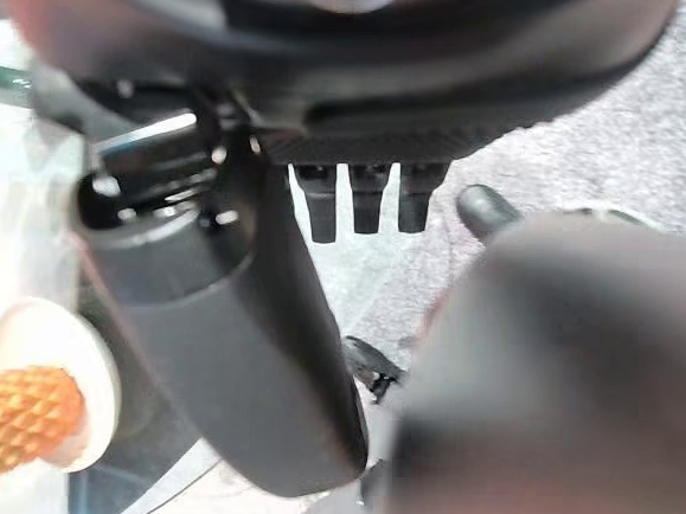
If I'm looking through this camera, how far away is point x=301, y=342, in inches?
2.8 inches
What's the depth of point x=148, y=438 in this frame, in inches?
15.8 inches
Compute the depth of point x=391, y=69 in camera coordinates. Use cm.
5.3 centimeters
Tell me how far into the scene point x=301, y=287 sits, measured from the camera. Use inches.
2.8 inches
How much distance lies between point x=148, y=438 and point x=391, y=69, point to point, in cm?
48.1 centimeters
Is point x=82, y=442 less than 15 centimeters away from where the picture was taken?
no
